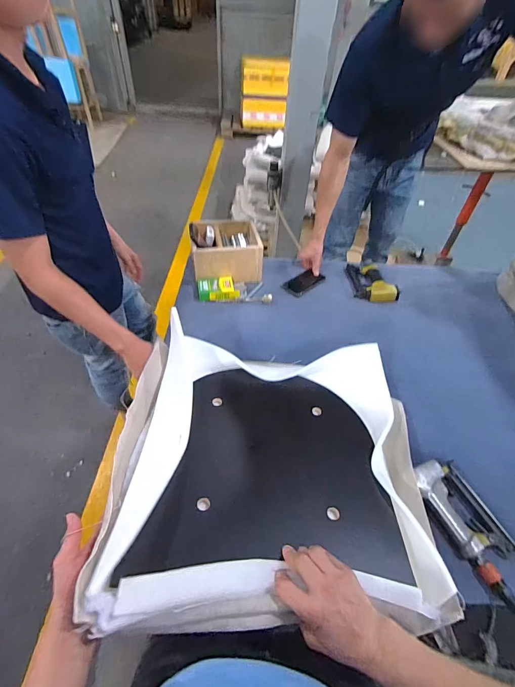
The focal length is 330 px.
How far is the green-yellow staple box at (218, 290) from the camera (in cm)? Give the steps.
Edge pixels: (198, 296), (239, 290)
Actual size across the line of sight ≈ 13.4 cm
Size in the image = √((239 − 198)² + (296 − 290)²) = 41 px
Depth = focal length × actual size ÷ size in the image = 330 × 13.4 ÷ 41 = 107.9 cm
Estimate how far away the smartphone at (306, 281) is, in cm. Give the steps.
Edge pixels: (288, 293), (321, 273)
Actual size across the line of sight ≈ 13.0 cm
Size in the image = √((321 − 288)² + (293 − 273)²) = 39 px
Depth = focal length × actual size ÷ size in the image = 330 × 13.0 ÷ 39 = 110.0 cm
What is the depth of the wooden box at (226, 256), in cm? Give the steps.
Edge pixels: (191, 252), (263, 252)
Actual size across the line of sight ≈ 24.4 cm
Size in the image = 263 − 191 = 72 px
Depth = focal length × actual size ÷ size in the image = 330 × 24.4 ÷ 72 = 111.8 cm
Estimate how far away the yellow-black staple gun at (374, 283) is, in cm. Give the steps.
Edge pixels: (346, 264), (397, 300)
Actual size across the line of sight ≈ 21.3 cm
Size in the image = √((397 − 346)² + (300 − 264)²) = 62 px
Depth = focal length × actual size ÷ size in the image = 330 × 21.3 ÷ 62 = 113.4 cm
